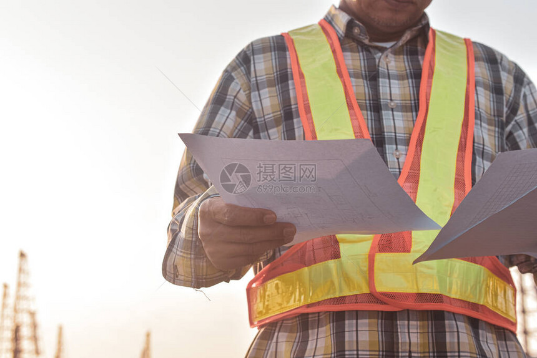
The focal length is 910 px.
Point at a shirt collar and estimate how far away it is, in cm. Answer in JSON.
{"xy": [360, 30], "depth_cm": 164.8}
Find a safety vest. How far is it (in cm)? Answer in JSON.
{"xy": [419, 177], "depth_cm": 144.5}
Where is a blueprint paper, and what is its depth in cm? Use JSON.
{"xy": [310, 184], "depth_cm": 118.9}
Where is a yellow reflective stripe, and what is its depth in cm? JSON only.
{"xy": [442, 130], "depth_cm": 151.1}
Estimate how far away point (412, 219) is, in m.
1.244
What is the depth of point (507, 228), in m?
1.244
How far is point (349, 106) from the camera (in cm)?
153.0
